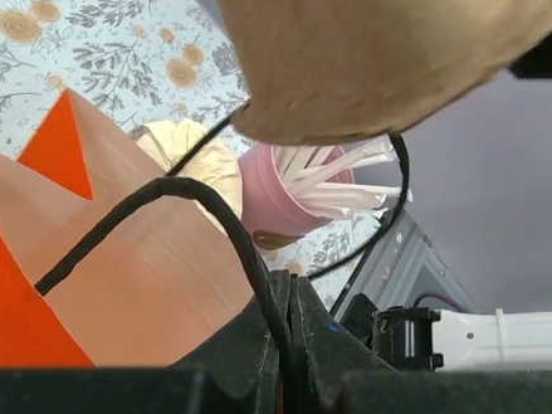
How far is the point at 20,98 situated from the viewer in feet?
1.611

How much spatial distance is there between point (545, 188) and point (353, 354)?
65.9 cm

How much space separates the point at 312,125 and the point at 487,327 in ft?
1.406

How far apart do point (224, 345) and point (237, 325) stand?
1.1 centimetres

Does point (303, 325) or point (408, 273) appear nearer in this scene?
point (303, 325)

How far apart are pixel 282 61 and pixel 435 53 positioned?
42 mm

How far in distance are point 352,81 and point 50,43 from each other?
1.722ft

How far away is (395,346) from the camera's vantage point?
49.8 cm

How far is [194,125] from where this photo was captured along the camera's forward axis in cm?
45.5

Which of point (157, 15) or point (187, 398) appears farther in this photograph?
point (157, 15)

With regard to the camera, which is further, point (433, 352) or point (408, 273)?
point (408, 273)

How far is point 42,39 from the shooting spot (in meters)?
0.529

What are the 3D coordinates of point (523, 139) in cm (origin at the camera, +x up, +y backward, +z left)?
(8.6, -61.8, -31.6)

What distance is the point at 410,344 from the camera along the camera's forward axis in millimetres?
489

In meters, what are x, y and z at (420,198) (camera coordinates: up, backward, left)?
(0.013, -0.761, -0.225)

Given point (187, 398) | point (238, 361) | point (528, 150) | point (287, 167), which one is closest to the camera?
point (187, 398)

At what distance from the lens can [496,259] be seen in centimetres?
75.9

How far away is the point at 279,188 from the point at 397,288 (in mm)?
360

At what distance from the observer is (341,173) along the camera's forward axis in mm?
484

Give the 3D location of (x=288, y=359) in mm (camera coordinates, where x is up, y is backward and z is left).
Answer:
(-26, -84, -2)

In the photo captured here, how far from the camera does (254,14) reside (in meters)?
0.116

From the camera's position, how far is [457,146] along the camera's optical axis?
67.1 cm

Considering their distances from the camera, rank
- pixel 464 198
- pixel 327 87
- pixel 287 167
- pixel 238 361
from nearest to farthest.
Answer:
pixel 238 361 → pixel 327 87 → pixel 287 167 → pixel 464 198
